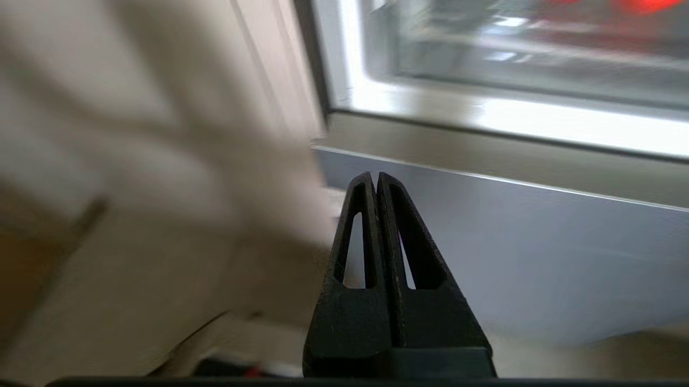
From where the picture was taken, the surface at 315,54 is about 41.9 cm away.
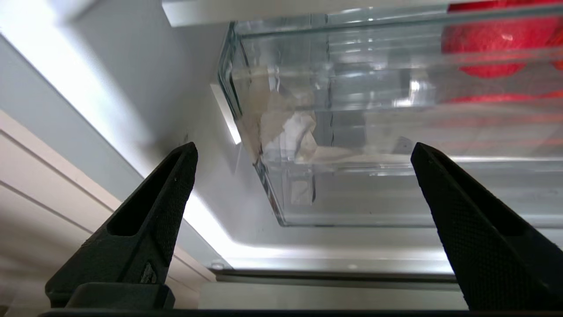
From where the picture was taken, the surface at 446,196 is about 9.4 cm away.
